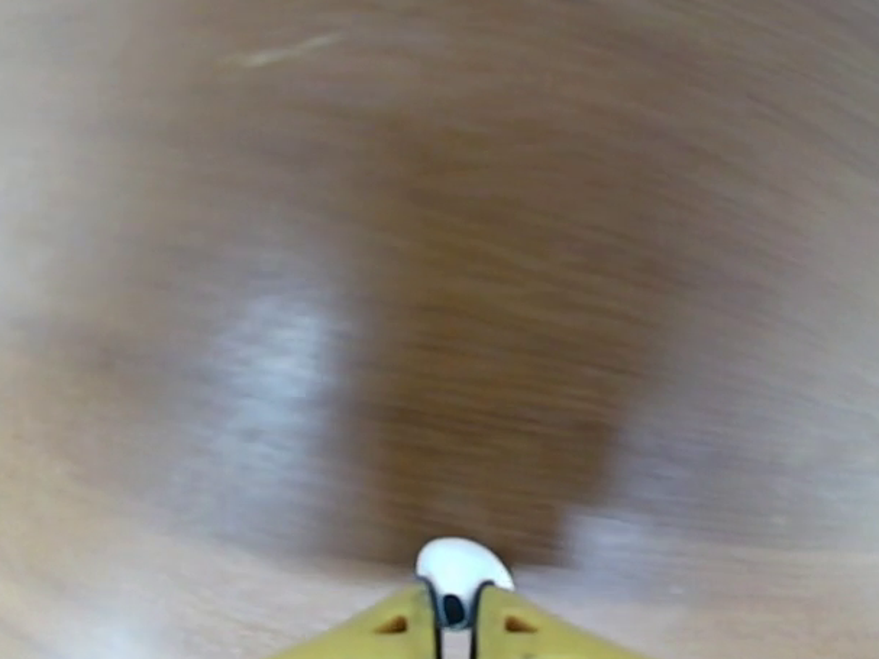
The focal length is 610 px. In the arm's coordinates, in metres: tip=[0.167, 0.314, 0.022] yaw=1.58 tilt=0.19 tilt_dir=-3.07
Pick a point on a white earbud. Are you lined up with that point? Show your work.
White earbud: pixel (455, 569)
Where the gripper would land: (480, 572)
Offset right in the picture: about -0.005 m
Offset up in the picture: about 0.003 m
Picture right, in the arm's axes = (cos(yaw), sin(yaw)) = (cos(1.58), sin(1.58)) = (-0.009, 1.000)
Picture up, in the arm's axes = (-sin(yaw), cos(yaw)) = (-1.000, -0.009)
Move = offset right * picture right + offset up * picture up = -0.005 * (-0.009, 1.000) + 0.003 * (-1.000, -0.009) = (-0.003, -0.005) m
Target = tip + move = (0.167, 0.314) + (-0.003, -0.005) = (0.164, 0.309) m
Distance to move = sqrt((-0.003)^2 + (-0.005)^2) = 0.006 m
Lined up (within 0.02 m)? 0.006 < 0.02, so yes
